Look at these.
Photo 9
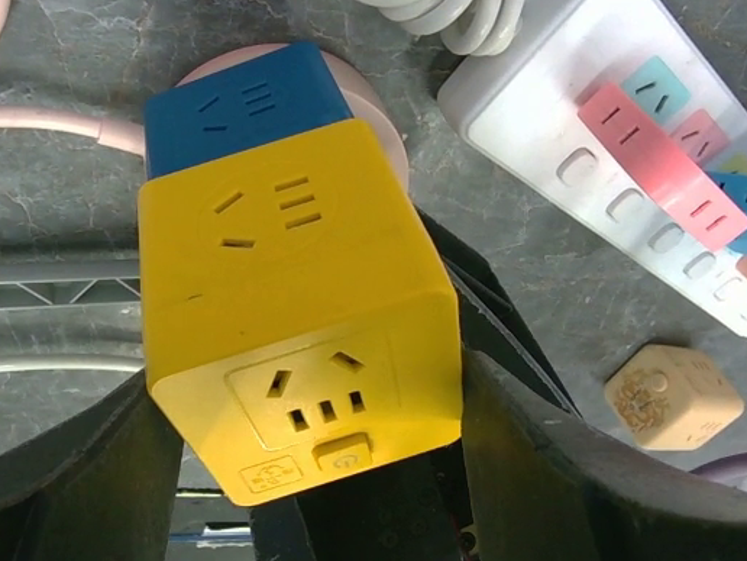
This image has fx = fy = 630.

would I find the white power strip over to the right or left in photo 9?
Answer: Right.
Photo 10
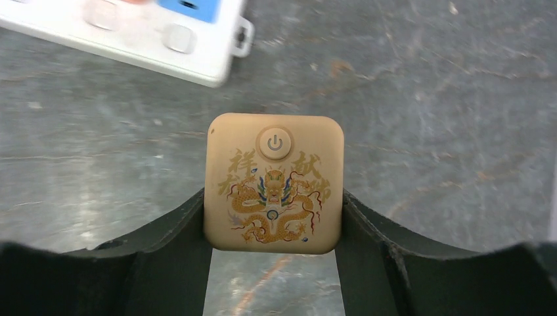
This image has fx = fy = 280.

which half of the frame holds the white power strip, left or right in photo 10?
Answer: Left.
